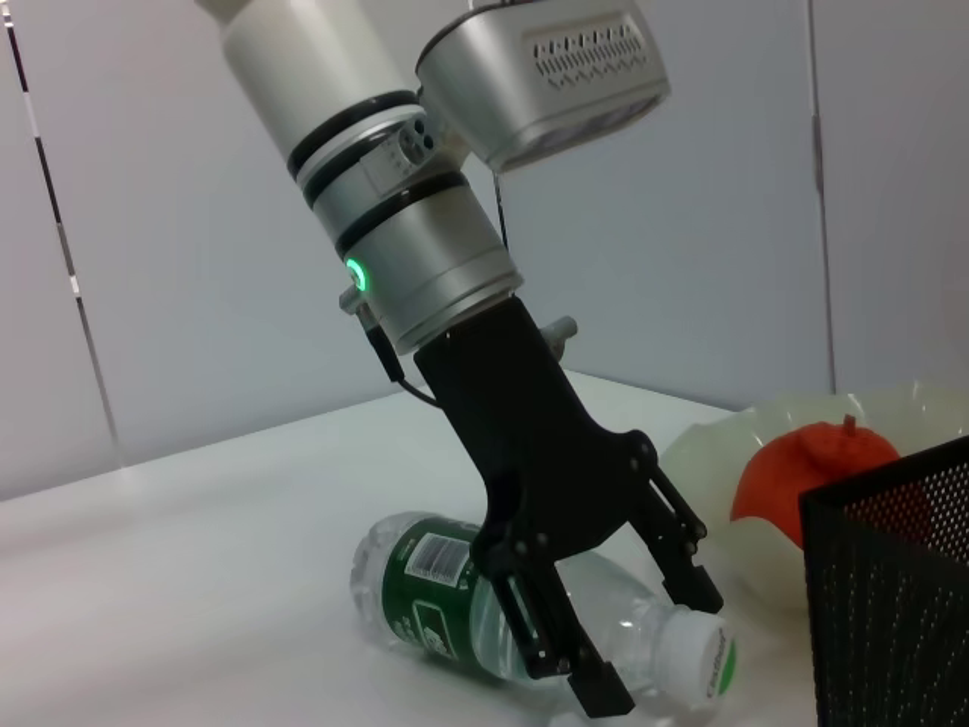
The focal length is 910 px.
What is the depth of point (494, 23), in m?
0.263
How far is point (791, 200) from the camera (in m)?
0.611
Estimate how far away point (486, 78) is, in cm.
26.2
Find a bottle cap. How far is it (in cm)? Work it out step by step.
Position in the image: (698, 650)
Endpoints: (657, 651), (734, 667)
Size in the image = sqrt((734 - 657)^2 + (667 - 651)^2) = 79 px
Actual size: about 2.9 cm
Depth = focal length * actual size / size in the image = 910 * 2.9 / 79 = 33.4 cm
